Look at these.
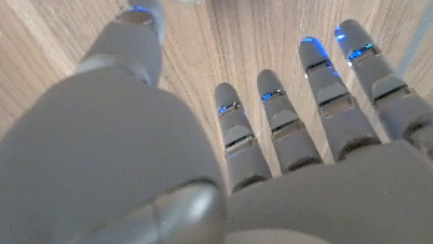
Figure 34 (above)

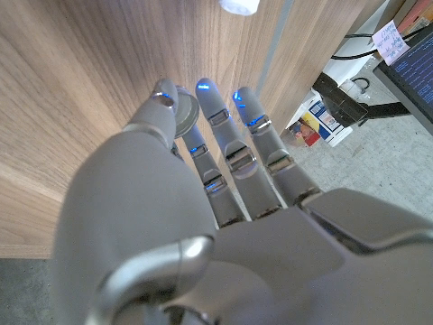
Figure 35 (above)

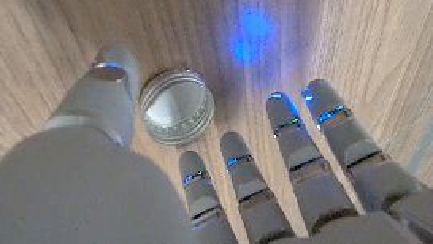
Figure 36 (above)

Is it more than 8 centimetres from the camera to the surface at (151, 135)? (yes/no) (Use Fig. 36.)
Yes
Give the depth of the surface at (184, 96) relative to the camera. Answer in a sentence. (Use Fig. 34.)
I'd say 32.8 centimetres.
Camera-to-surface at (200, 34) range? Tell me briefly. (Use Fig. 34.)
Maybe 26.4 centimetres.
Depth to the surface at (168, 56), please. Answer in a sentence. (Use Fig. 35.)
The depth is 19.5 centimetres.
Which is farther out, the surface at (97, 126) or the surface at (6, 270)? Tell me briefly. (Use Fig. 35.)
the surface at (6, 270)
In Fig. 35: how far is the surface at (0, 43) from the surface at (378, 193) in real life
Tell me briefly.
About 143.2 centimetres, straight-line.
